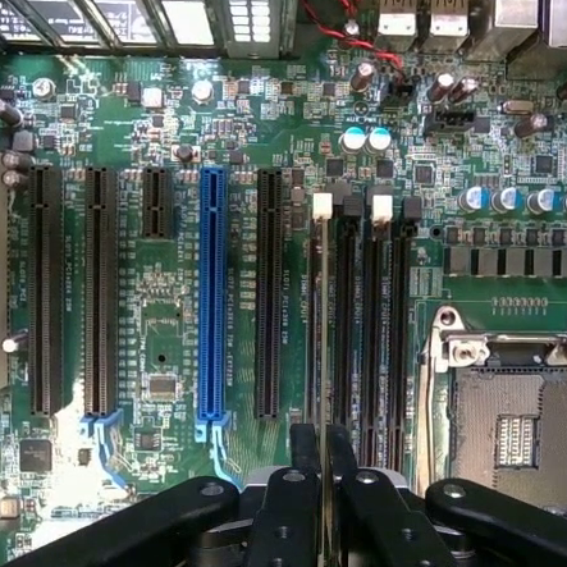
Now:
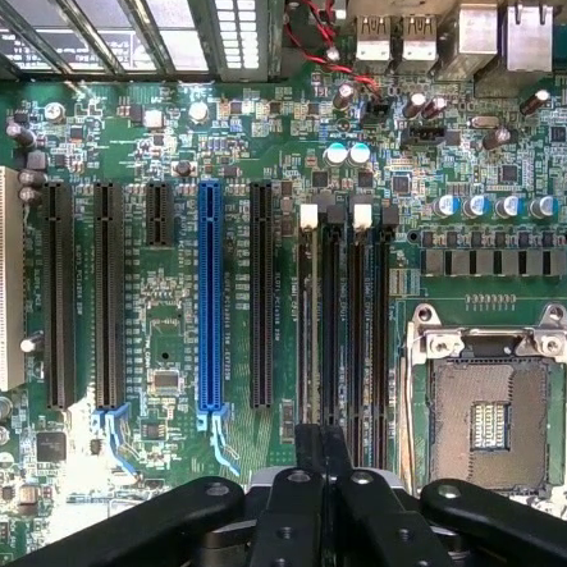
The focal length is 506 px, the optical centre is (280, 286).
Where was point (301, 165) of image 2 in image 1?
[314, 152]
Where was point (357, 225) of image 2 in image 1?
[376, 219]
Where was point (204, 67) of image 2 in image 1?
[209, 40]
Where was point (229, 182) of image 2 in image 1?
[235, 169]
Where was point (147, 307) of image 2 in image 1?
[143, 305]
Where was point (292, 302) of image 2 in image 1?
[301, 302]
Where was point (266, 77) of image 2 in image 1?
[278, 53]
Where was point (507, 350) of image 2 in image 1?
[537, 358]
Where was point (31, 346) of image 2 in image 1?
[14, 345]
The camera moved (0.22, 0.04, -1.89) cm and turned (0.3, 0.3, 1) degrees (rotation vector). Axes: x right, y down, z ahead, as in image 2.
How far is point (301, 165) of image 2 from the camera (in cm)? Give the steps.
Same point in image 1: (314, 152)
Lens distortion: small
Without the rotation = (314, 152) rotated by (-0.3, -0.3, -1) degrees = (309, 154)
Shift in y = 154 − 165 = -11 px
Pixels from centre = 154 − 286 = -132 px
Depth = (focal length × move down − pixels from centre × move ahead) / shift = (506 × 0.04 − (-132) × (-1.89)) / (-11) = (20.24 − 249.48) / (-11) = -229.24 / (-11) = 20.8 cm
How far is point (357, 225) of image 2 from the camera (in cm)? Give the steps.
Same point in image 1: (376, 219)
Lens distortion: small
Without the rotation = (376, 219) rotated by (-0.3, -0.3, -1) degrees = (372, 220)
Shift in x = 372 − 357 = 15 px
Pixels from centre = 372 − 280 = 92 px
Depth = (focal length × move right − pixels from centre × move ahead) / shift = (506 × 0.22 − 92 × (-1.89)) / 15 = (111.32 − (-173.88)) / 15 = 285.2 / 15 = 19.0 cm
